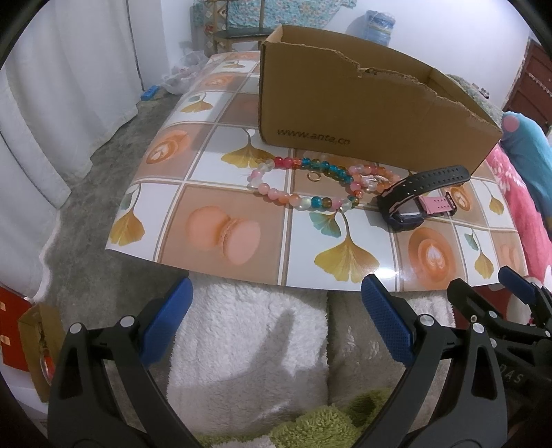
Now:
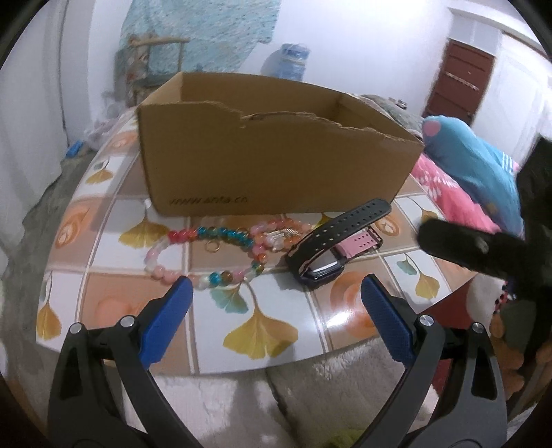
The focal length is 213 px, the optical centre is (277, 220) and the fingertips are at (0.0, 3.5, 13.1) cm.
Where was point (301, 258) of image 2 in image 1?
[393, 199]
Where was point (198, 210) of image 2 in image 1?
[302, 144]
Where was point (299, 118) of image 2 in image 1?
[405, 80]
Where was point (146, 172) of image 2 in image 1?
[261, 101]
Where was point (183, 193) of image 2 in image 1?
[292, 126]
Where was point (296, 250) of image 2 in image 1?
[390, 191]
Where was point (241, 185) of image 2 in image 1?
[348, 127]
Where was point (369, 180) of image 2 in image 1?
[454, 150]
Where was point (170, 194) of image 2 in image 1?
[280, 124]
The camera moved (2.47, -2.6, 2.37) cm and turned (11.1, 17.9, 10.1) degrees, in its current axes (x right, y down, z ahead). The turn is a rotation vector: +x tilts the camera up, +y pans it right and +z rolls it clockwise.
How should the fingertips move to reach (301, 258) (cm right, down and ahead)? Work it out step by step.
Match in image 1: (393, 199)
Lens distortion: too large to triangulate
Estimated depth ≈ 17.3 cm
Right of the camera = (x - centre x) · depth / focal length = (301 - 277) · 17.3 / 213 = 1.9 cm
Down from the camera = (y - centre y) · depth / focal length = (258 - 220) · 17.3 / 213 = 3.1 cm
Offset = (right, down, depth) - fingertips = (1.9, 3.1, 17.3) - (0.0, 3.5, 13.1) = (1.9, -0.4, 4.2) cm
Between the fingers? no
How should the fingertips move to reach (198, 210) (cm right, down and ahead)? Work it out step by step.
Match in image 1: (302, 144)
Lens distortion: too large to triangulate
Estimated depth ≈ 19.0 cm
Right of the camera ≈ -7.4 cm
Down from the camera ≈ -0.9 cm
Offset = (right, down, depth) - fingertips = (-7.4, -0.9, 19.0) - (0.0, 3.5, 13.1) = (-7.4, -4.4, 5.9) cm
Between the fingers? no
